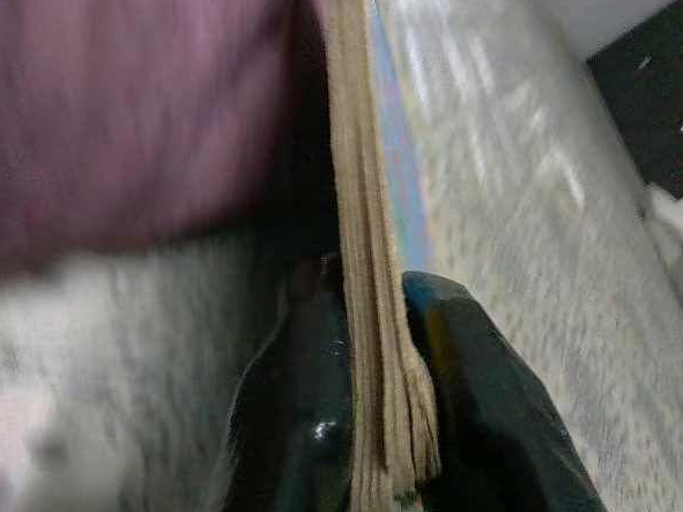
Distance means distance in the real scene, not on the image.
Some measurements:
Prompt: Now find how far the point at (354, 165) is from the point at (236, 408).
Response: 0.041 m

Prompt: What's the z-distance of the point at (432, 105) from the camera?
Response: 0.318 m

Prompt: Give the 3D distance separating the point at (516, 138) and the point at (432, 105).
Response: 0.161 m

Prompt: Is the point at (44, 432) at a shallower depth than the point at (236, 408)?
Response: Nope

